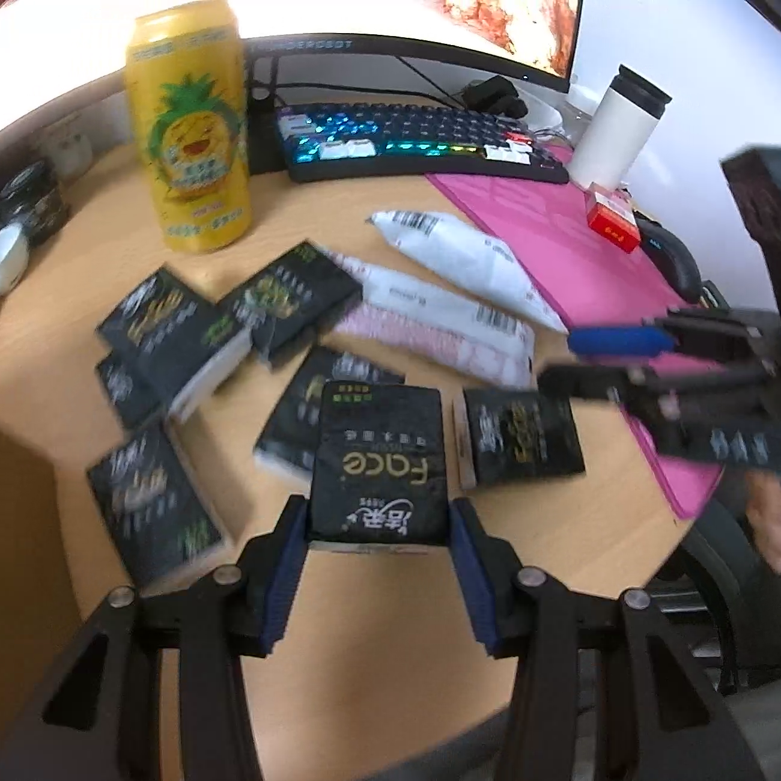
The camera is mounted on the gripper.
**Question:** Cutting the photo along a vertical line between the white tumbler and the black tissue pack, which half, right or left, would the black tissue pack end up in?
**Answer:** Left.

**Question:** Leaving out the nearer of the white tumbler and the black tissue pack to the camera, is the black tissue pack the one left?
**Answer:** No.

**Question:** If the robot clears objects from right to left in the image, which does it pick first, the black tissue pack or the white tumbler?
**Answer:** The white tumbler.

